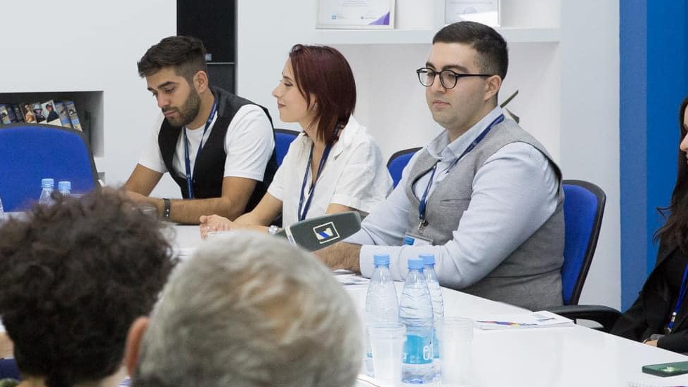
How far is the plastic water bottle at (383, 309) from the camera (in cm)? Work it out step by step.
Opposite edges: (382, 253), (386, 380)
True size: about 29.0 cm
Apparent size = sqrt((386 - 382)^2 + (380 - 253)^2) = 127 px
Focal length: about 1420 px
Depth = focal length * true size / apparent size = 1420 * 29.0 / 127 = 324.3 cm
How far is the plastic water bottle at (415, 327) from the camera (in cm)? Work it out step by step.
Opposite edges: (415, 257), (419, 383)
True size: about 26.5 cm
Apparent size = sqrt((419 - 415)^2 + (383 - 257)^2) = 126 px
Depth = focal length * true size / apparent size = 1420 * 26.5 / 126 = 298.7 cm
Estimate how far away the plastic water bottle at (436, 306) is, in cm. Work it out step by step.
Opposite edges: (424, 254), (442, 372)
True size: about 27.0 cm
Apparent size = sqrt((442 - 424)^2 + (372 - 254)^2) = 119 px
Depth = focal length * true size / apparent size = 1420 * 27.0 / 119 = 322.2 cm
